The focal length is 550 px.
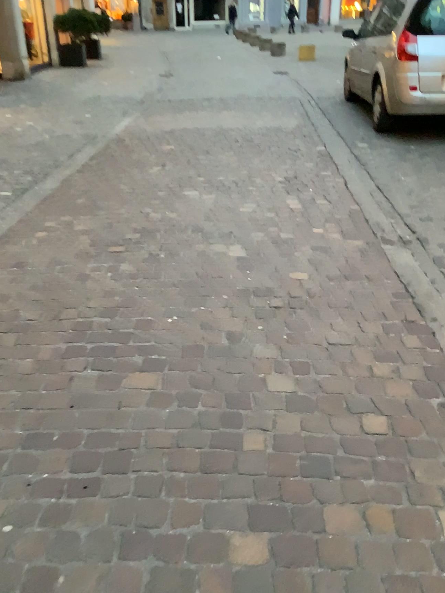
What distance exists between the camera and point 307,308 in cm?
273

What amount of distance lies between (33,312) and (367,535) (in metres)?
1.91

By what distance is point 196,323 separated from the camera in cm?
259

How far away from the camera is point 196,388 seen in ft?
7.03

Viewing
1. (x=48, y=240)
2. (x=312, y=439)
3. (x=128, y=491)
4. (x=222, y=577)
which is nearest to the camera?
(x=222, y=577)

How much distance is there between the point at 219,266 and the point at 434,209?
1962 mm

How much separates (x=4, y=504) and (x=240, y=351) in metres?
1.10

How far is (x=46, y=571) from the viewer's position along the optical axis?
143cm

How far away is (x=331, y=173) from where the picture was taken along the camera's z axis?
4.97 metres

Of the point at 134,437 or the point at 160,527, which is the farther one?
the point at 134,437

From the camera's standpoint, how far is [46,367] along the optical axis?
229 cm

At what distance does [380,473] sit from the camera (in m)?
1.74

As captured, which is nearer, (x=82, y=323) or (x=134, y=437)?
(x=134, y=437)

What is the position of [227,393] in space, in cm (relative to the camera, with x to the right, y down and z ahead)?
(2, 37, 211)

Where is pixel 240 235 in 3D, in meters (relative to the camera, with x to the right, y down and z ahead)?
(0.12, -0.40, 3.60)

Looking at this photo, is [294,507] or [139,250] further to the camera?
[139,250]

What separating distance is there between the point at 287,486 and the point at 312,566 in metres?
0.28

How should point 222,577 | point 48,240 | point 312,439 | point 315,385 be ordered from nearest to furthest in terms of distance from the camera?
point 222,577 < point 312,439 < point 315,385 < point 48,240

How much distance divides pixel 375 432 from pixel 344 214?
237 cm

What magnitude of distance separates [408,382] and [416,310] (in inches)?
25.9

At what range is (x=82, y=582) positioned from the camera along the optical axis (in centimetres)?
140

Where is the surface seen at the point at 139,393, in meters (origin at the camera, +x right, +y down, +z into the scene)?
(-0.32, 0.37, 2.11)

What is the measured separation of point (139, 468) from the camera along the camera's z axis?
1757 mm
